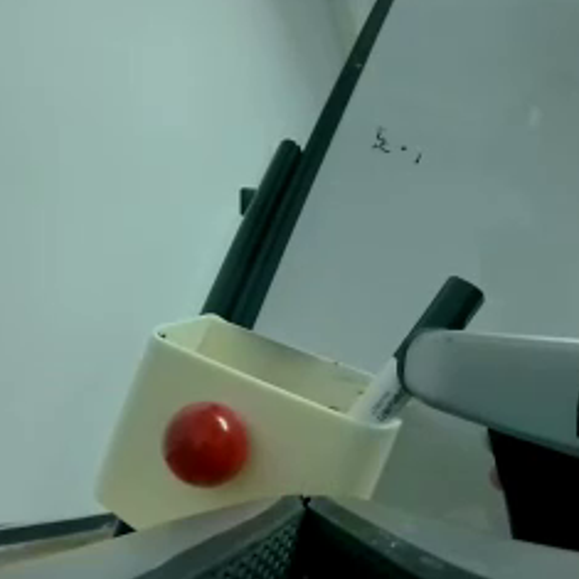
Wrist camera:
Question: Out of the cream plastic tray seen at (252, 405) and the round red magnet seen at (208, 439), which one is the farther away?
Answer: The cream plastic tray

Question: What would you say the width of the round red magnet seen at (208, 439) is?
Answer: 0.029 meters

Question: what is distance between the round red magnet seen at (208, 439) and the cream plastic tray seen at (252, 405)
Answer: 0.025 meters

